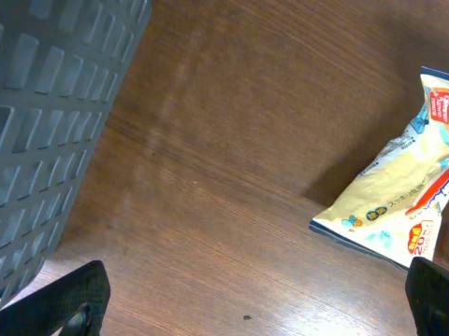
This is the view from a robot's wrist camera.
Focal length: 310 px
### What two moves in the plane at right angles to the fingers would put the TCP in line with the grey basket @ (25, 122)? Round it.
Left: 13 centimetres, then up: 2 centimetres

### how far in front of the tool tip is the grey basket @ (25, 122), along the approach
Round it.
9 centimetres

